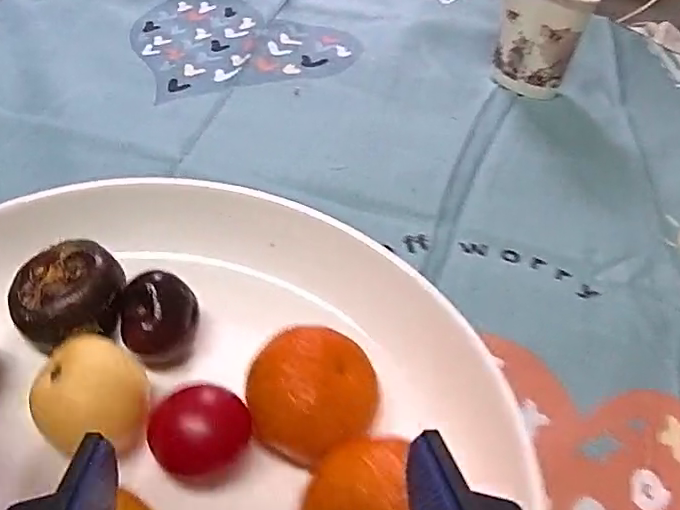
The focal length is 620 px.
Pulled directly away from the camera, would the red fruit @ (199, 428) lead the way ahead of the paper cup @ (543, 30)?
No.
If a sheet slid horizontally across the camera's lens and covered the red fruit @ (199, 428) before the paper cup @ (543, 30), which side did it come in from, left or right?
Left.
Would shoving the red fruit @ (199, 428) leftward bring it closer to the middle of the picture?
No.
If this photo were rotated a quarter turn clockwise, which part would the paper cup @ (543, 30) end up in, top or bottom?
Bottom.
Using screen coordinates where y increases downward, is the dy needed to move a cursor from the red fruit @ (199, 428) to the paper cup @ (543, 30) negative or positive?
Negative.
